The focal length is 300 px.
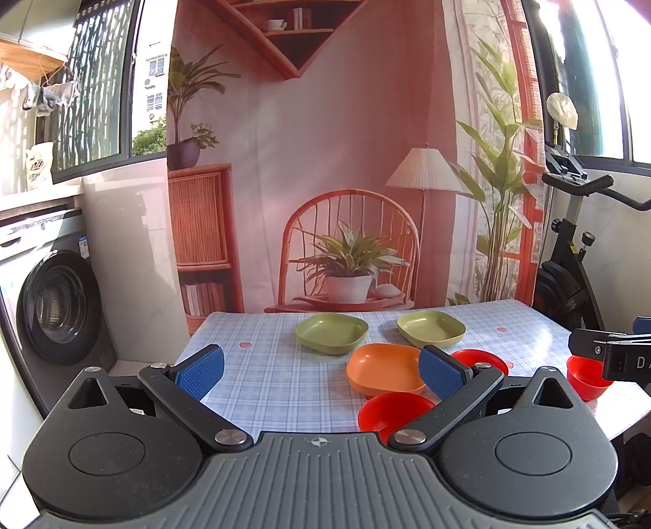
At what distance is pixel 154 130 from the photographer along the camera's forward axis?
1209 millimetres

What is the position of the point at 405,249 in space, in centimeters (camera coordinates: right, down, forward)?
(25.9, -7.8, 89.0)

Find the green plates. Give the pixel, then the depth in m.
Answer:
[331,333], 0.692 m

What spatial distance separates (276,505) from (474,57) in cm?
111.0

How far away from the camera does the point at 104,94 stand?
3.837ft

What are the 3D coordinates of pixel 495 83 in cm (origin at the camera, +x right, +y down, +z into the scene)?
(57.6, -62.8, 72.3)

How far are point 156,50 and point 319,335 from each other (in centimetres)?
157.6

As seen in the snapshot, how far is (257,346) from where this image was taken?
2.125ft

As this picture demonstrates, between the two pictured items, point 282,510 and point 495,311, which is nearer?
point 282,510

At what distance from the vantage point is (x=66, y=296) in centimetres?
106.0

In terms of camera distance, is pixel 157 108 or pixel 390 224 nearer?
pixel 390 224

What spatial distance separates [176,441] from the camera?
0.05 metres

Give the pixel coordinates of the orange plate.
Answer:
[384,368]

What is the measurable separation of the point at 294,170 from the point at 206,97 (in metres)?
0.35

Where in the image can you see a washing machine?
[57, 305]

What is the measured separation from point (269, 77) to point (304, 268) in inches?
22.56

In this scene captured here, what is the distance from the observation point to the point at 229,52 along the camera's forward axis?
684 mm

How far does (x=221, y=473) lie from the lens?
0.155 feet

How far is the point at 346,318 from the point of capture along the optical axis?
2.353ft
